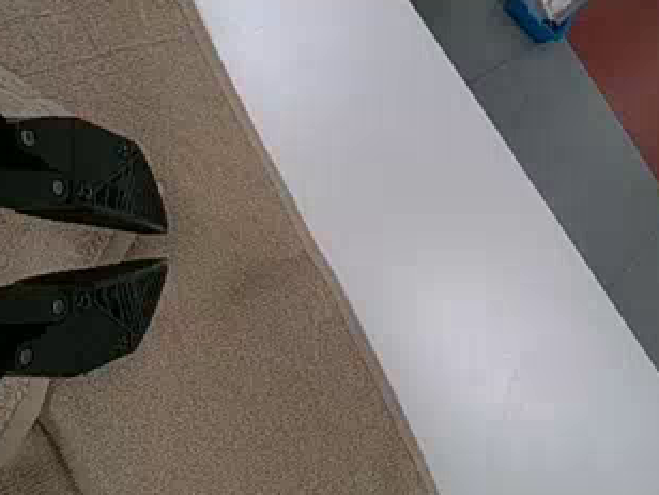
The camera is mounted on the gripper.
* **camera proximity the spot at pixel (x=262, y=294) vs the spot at pixel (x=266, y=28):** spot at pixel (x=262, y=294)
* **camera proximity the spot at pixel (x=514, y=433) vs the spot at pixel (x=386, y=391):** spot at pixel (x=386, y=391)
* **camera proximity the spot at pixel (x=283, y=232) vs the spot at pixel (x=636, y=470):** spot at pixel (x=283, y=232)
* **measured depth of the spot at pixel (x=403, y=412) (cm):** 29
* **range the spot at pixel (x=386, y=391) to the spot at pixel (x=283, y=232) (cm):** 11
* **the spot at pixel (x=266, y=28) ↔ the spot at pixel (x=262, y=294) distance (cm):** 18
